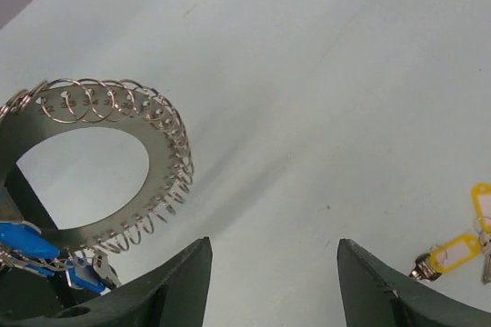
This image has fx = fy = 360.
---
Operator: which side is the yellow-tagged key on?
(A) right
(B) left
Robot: A
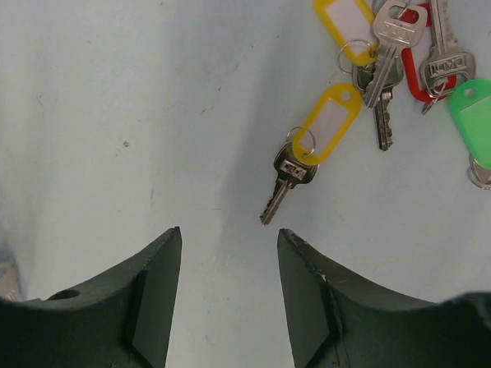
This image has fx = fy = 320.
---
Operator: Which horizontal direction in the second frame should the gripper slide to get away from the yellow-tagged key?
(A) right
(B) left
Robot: B
